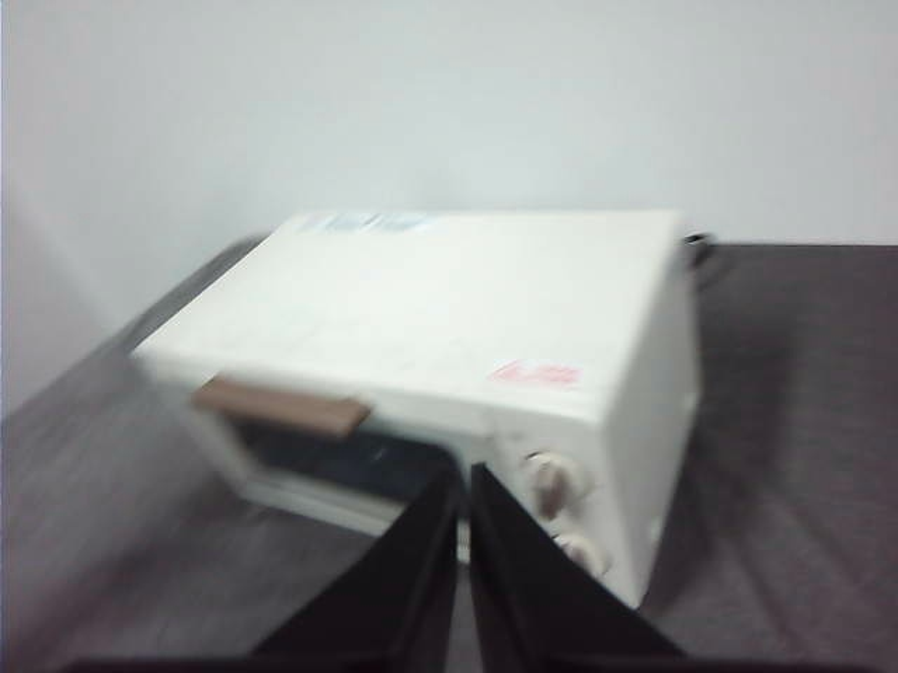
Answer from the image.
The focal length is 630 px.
Question: How far does the hand need to go straight ahead to be even with the oven at column 463, row 330 in millimetres? No need to be exact. Leave out the unit.
Answer: 258

